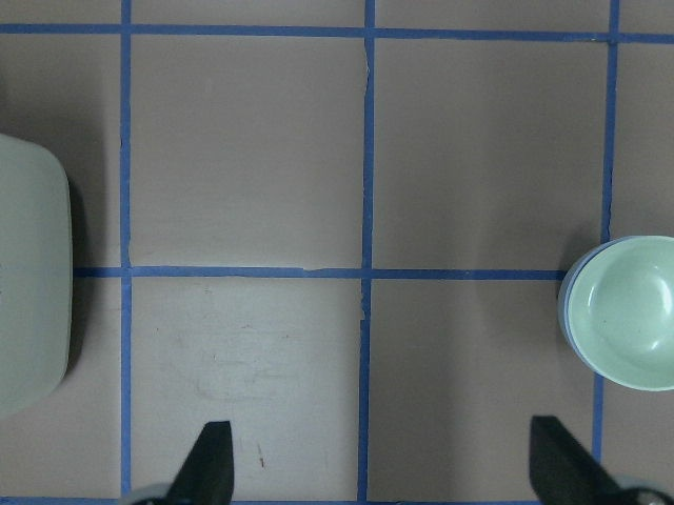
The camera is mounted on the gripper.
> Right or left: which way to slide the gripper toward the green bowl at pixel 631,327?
Right
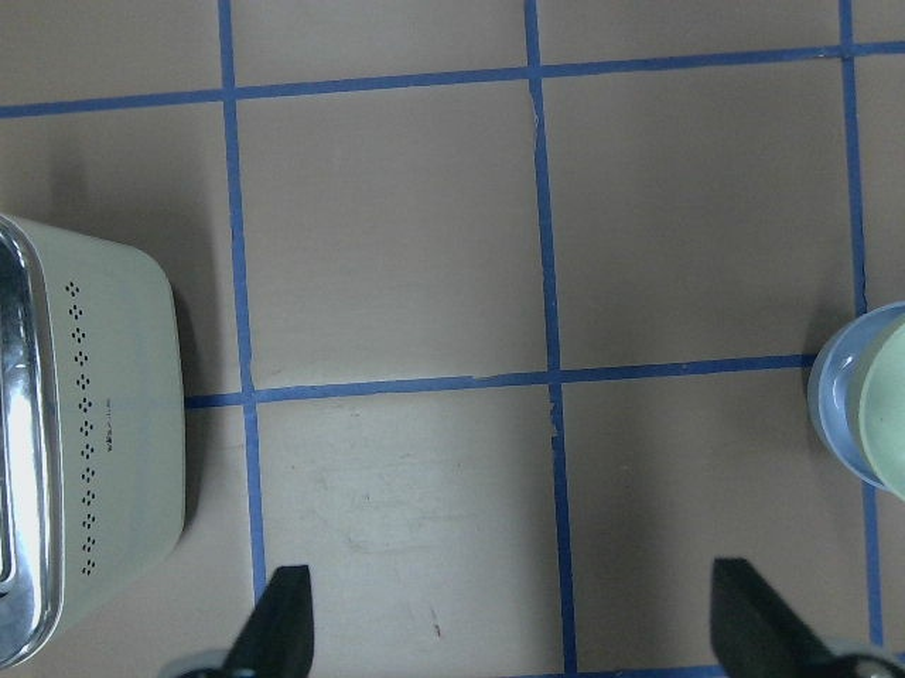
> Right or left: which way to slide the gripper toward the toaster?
Left
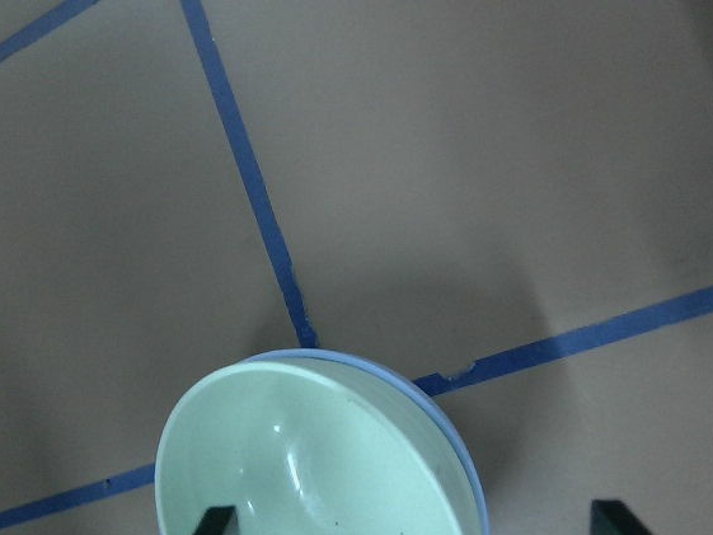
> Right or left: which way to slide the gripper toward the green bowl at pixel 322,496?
Left
